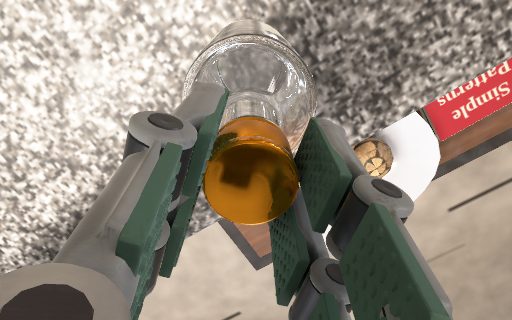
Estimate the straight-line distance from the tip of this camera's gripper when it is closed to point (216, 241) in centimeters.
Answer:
146.7

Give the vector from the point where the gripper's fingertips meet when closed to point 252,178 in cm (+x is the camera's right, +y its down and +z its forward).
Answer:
(0.1, -0.2, -0.5)

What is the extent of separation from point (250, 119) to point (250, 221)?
1.53 inches

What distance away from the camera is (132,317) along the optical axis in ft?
0.248

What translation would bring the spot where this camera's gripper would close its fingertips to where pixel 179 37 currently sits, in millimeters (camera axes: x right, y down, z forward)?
(-74, -129, 234)

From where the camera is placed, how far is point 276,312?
5.625 ft

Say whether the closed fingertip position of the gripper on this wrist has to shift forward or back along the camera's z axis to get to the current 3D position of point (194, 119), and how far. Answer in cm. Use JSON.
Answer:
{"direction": "back", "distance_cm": 3.2}

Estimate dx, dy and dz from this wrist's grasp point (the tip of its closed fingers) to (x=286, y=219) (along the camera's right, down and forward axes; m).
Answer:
(0.013, 0.013, 0.001)

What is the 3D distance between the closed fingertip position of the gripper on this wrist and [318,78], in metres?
0.278

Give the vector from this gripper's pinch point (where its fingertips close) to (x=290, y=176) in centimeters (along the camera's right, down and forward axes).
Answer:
(1.4, -0.3, -0.5)

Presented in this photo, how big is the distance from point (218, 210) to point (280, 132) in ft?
0.124

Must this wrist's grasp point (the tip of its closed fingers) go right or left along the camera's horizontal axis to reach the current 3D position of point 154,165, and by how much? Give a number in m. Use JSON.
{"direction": "left", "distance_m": 0.017}

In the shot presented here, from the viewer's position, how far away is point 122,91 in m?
0.383

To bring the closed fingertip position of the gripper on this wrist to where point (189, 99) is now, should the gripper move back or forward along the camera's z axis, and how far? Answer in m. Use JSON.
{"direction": "back", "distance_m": 0.019}

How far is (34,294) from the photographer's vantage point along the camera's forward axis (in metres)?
0.037

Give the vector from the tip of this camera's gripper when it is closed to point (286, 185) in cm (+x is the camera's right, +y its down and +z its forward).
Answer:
(1.3, 0.1, -0.4)

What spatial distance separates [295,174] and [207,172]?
0.030 meters

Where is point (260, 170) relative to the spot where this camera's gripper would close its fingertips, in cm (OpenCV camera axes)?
(0.4, -0.5, -0.6)

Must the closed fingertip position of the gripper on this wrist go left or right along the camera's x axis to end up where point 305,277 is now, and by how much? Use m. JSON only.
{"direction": "right", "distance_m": 0.018}

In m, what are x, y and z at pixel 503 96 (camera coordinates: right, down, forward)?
(0.525, -0.135, 0.777)
